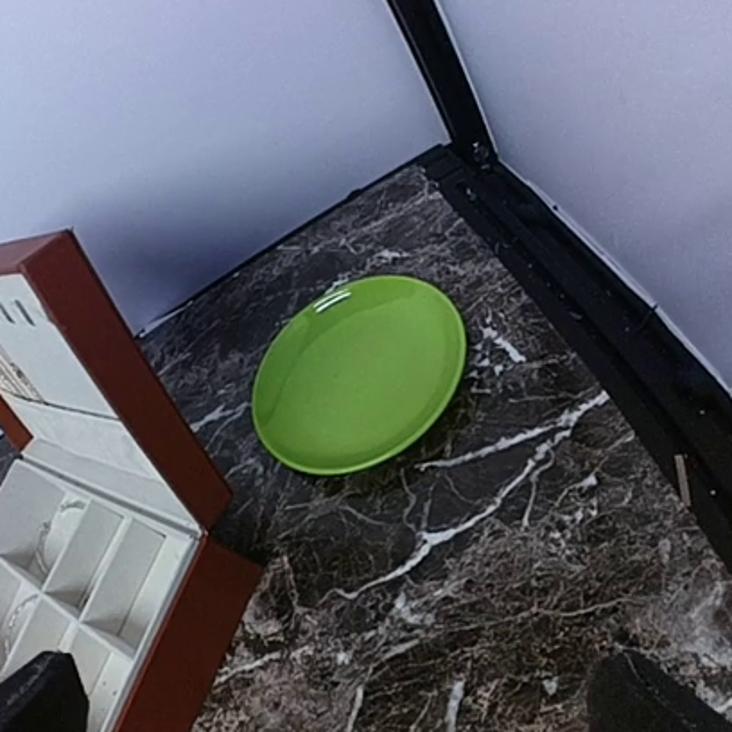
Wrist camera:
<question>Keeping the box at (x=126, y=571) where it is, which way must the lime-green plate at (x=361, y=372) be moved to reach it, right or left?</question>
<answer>left</answer>
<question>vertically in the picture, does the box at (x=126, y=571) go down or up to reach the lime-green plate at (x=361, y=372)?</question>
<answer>up</answer>
